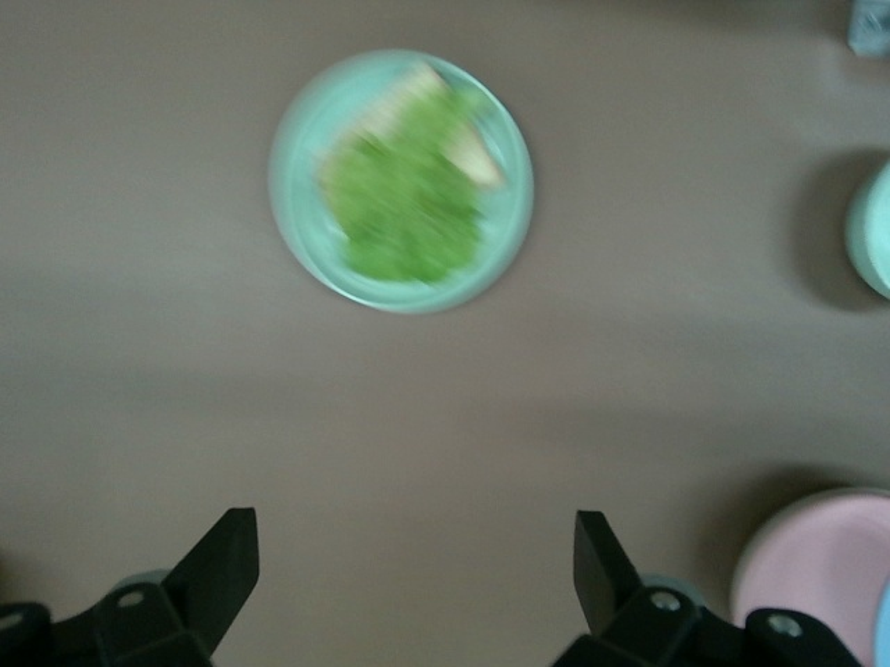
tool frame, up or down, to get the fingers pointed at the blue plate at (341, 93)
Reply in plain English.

For pointing at the blue plate at (341, 93), the required vertical shift in the gripper frame is up.

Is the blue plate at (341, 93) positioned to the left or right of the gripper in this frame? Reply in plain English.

Left!

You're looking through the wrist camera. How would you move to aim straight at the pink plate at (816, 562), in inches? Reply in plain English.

Go 12.4 inches to the right and 5.7 inches down.

